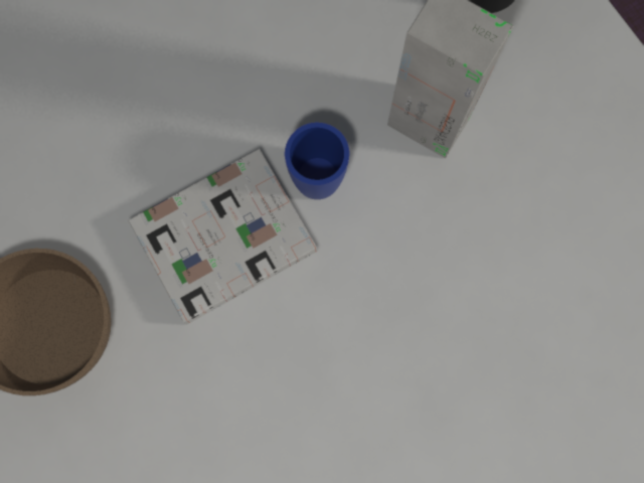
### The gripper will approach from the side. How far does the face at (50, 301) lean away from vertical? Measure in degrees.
90°

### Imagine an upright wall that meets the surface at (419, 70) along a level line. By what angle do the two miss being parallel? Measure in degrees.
0°

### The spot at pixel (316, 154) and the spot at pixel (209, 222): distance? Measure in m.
0.104 metres

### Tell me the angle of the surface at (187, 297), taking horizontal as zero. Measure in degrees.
0°

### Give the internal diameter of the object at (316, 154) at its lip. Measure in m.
0.041 metres

